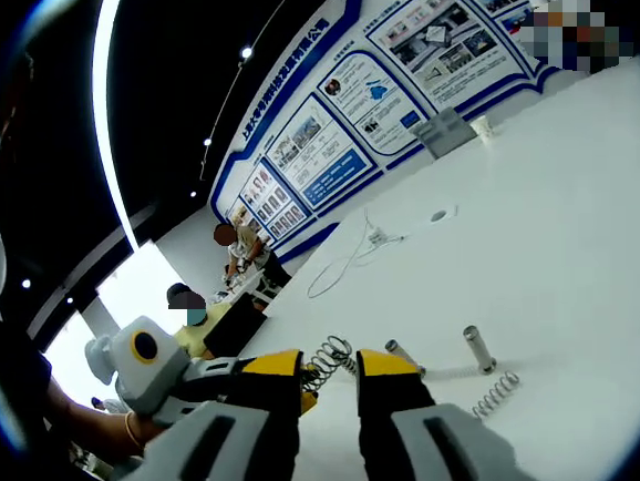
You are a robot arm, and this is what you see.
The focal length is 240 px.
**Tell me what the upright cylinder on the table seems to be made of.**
It seems to be made of shiny metal.

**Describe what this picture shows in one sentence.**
A gripper with yellow-tipped jaws is at a white table holding coiled springs and metal cylinders, with people and blue-and-white wall displays in the background.

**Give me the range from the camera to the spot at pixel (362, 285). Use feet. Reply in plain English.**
From the viewpoint of this photo, the spot at pixel (362, 285) is 1.5 ft away.

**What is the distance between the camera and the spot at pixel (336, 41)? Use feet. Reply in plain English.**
The image puts the spot at pixel (336, 41) at a depth of 5.3 ft.

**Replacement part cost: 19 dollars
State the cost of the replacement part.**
19 dollars

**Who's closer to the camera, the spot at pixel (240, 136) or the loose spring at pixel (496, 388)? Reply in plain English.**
For the spot at pixel (240, 136) versus the loose spring at pixel (496, 388), closer to the camera is the loose spring at pixel (496, 388).

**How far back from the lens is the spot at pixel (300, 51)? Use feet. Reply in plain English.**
The distance between the lens and the spot at pixel (300, 51) is 6.1 ft.

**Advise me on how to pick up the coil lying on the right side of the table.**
Grip it gently across its sides so that it doesn't bend or spring away.

